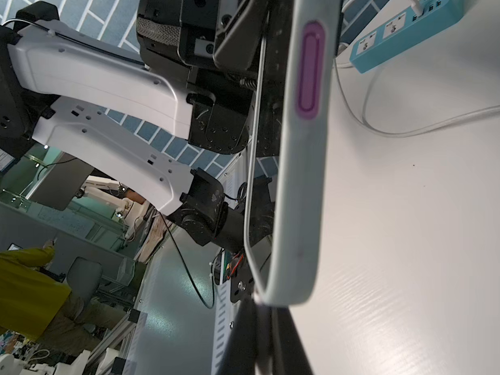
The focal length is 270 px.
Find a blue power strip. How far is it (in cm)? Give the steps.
Location: (407, 29)
Edge pixels: (396, 15), (415, 44)
Size in pixels = √((415 − 396)² + (44 − 15)²) = 35 px
Real size ≈ 5.2 cm
Distance = focal length × real size ÷ size in pixels = 270 × 5.2 ÷ 35 = 40.1 cm
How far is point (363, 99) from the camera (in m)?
0.42
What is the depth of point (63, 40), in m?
0.33
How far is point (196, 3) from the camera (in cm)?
16.9
